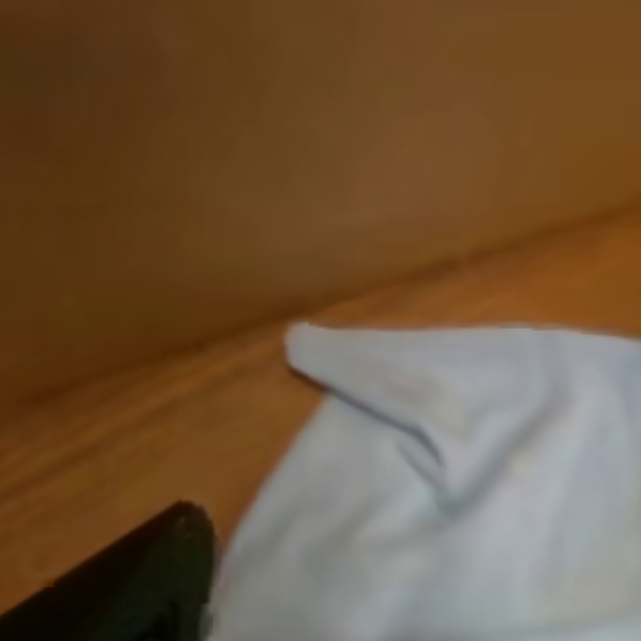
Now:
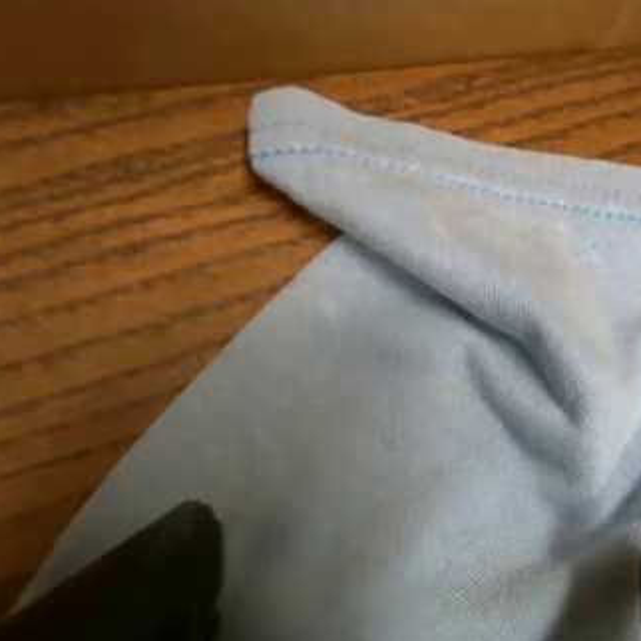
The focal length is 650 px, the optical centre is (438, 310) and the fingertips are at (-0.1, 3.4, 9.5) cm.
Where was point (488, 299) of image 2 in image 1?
[398, 415]
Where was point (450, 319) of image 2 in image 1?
[387, 424]
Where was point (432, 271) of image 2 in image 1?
[373, 404]
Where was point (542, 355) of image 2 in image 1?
[426, 437]
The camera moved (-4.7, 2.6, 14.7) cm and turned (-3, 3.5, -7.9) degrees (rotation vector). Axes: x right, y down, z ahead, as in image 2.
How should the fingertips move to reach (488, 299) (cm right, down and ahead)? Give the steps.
Same point in image 1: (398, 415)
Lens distortion: small
Without the rotation = (398, 415) rotated by (3, -3.5, 7.9) degrees = (347, 372)
Shift in x = 347 − 488 = -141 px
Pixels from centre = 347 − 438 = -91 px
Depth = (focal length × move right − pixels from centre × move ahead) / shift = (650 × (-4.7) − (-91) × 14.7) / (-141) = (-3055 − (-1337.7)) / (-141) = -1717.3 / (-141) = 12.2 cm
Right of the camera = (x − centre x) × depth / focal length = (488 − 438) × 12.2 / 650 = 0.9 cm
Down from the camera = (y − centre y) × depth / focal length = (299 − 310) × 12.2 / 650 = -0.2 cm
From the fingertips = (right, down, depth) − fingertips = (0.9, -0.2, 12.2) − (-0.1, 3.4, 9.5) = (1.0, -3.6, 2.7) cm
Is that point where the fingertips would close? no
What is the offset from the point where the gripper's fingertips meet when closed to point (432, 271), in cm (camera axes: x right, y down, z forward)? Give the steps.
Same point in image 1: (373, 404)
Lens distortion: small
Without the rotation = (373, 404) rotated by (3, -3.5, 7.9) degrees = (323, 358)
Shift in x = 323 − 432 = -109 px
Pixels from centre = 323 − 438 = -115 px
Depth = (focal length × move right − pixels from centre × move ahead) / shift = (650 × (-4.7) − (-115) × 14.7) / (-109) = (-3055 − (-1690.5)) / (-109) = -1364.5 / (-109) = 12.5 cm
Right of the camera = (x − centre x) × depth / focal length = (432 − 438) × 12.5 / 650 = -0.1 cm
Down from the camera = (y − centre y) × depth / focal length = (271 − 310) × 12.5 / 650 = -0.8 cm
From the fingertips = (right, down, depth) − fingertips = (-0.1, -0.8, 12.5) − (-0.1, 3.4, 9.5) = (0.0, -4.2, 3.0) cm
Is that point where the fingertips would close? no
